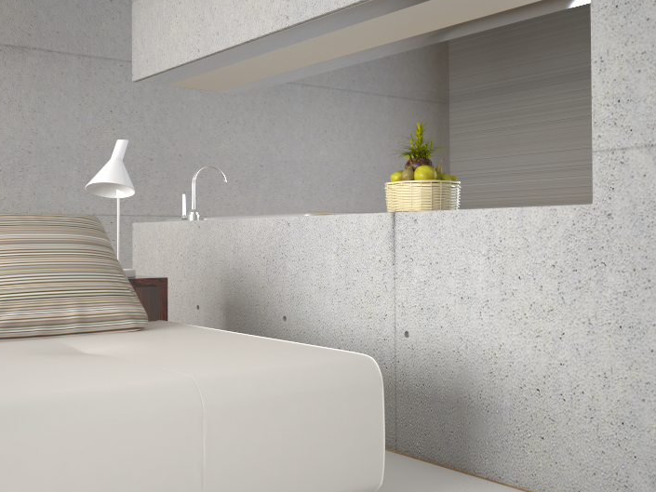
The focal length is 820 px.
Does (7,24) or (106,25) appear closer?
(7,24)

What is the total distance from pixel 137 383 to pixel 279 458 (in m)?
0.50

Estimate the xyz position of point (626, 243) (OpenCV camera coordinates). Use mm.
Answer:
(952, -10, 2700)

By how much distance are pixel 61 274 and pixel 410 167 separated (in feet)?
5.43

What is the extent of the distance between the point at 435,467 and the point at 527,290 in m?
0.82

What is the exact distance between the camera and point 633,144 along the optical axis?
2.68 meters

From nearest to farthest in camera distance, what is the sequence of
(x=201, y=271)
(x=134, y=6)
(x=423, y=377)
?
1. (x=423, y=377)
2. (x=201, y=271)
3. (x=134, y=6)

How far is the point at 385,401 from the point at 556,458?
0.85 m

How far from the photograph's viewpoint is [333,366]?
102 inches

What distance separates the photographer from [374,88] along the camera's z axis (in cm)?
805

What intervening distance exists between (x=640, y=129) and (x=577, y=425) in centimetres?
100

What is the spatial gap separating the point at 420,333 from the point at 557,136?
191 inches

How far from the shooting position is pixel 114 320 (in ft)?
10.9

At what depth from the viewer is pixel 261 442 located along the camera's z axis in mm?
2366

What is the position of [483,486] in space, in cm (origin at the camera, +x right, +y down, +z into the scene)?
(56, 87, 304)

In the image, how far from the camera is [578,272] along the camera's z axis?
2.84m

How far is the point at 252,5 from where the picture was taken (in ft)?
14.2

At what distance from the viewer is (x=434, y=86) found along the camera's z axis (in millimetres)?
8586

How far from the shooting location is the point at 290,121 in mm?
7407

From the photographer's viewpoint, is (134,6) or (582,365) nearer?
(582,365)

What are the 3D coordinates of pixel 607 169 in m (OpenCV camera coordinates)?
(0.91, -0.25, 2.75)

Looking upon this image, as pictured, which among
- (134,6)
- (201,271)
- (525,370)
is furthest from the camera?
(134,6)

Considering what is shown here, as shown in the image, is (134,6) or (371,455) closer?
(371,455)
